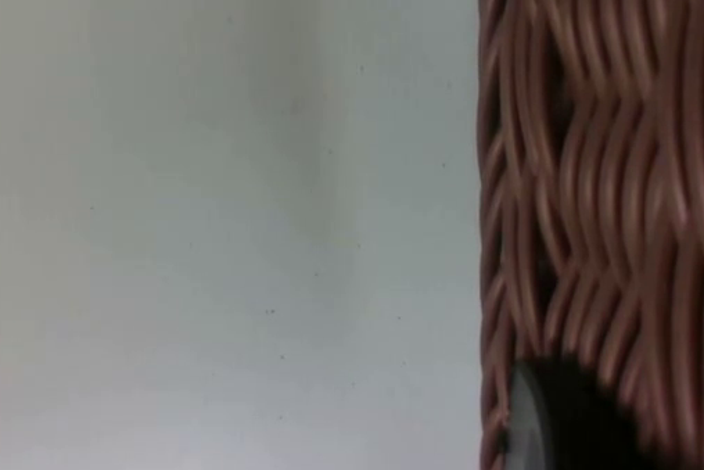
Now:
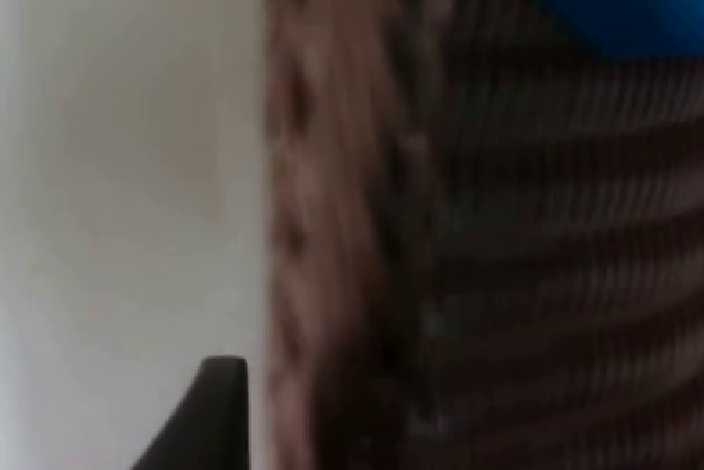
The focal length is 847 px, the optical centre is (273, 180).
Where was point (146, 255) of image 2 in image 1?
[144, 217]
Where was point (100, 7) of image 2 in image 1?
[124, 87]
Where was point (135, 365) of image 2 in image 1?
[137, 276]
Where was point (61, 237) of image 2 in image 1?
[100, 203]
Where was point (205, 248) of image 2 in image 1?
[176, 216]
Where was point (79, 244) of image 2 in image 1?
[109, 208]
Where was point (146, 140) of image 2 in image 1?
[145, 156]
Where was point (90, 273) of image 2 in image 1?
[115, 224]
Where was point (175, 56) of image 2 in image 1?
[162, 113]
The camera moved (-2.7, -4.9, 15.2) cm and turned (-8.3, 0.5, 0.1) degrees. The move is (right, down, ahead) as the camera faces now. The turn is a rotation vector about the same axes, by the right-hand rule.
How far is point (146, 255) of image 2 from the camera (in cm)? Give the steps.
Match in image 1: (144, 217)
Lens distortion: small
Without the rotation = (144, 217) rotated by (8.3, -0.5, -0.1) degrees = (136, 94)
Parallax in y = 94 - 255 = -161 px
Pixels from centre = 94 - 180 = -86 px
Depth = (focal length * move down - pixels from centre * move ahead) / parallax = (847 * (-4.9) - (-86) * 15.2) / (-161) = (-4150.3 - (-1307.2)) / (-161) = -2843.1 / (-161) = 17.7 cm
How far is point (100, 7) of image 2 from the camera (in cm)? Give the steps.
Match in image 1: (124, 87)
Lens distortion: small
Without the rotation = (124, 87) rotated by (8.3, -0.5, -0.1) degrees = (112, -40)
Parallax in y = -40 - 7 = -47 px
Pixels from centre = -40 - 180 = -220 px
Depth = (focal length * move down - pixels from centre * move ahead) / parallax = (847 * (-4.9) - (-220) * 15.2) / (-47) = (-4150.3 - (-3344)) / (-47) = -806.3 / (-47) = 17.2 cm
